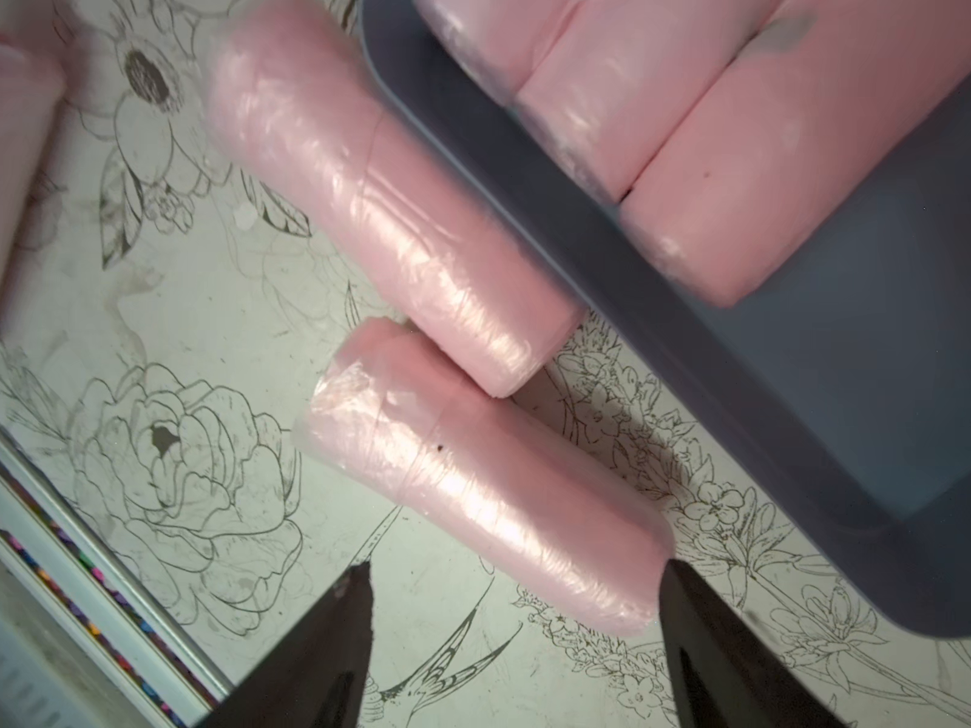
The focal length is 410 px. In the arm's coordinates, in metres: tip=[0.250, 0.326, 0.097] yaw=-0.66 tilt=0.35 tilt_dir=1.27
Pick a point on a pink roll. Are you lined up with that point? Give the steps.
Pink roll: at (400, 420)
Spot straight below the gripper: (537, 501)
Error right in the picture ≈ -0.045 m
Error up in the picture ≈ 0.027 m
Picture right, in the arm's axes = (cos(yaw), sin(yaw)) = (cos(-0.66), sin(-0.66)) = (0.790, -0.613)
Picture up, in the arm's axes = (-sin(yaw), cos(yaw)) = (0.613, 0.790)
Move = error right × picture right + error up × picture up = -0.045 × (0.790, -0.613) + 0.027 × (0.613, 0.790) = (-0.019, 0.049) m
Target = tip + move = (0.250, 0.326) + (-0.019, 0.049) = (0.231, 0.375) m
Distance to move = √((-0.019)² + 0.049²) = 0.053 m
Lined up (within 0.02 m)? 0.053 ≥ 0.02, so no
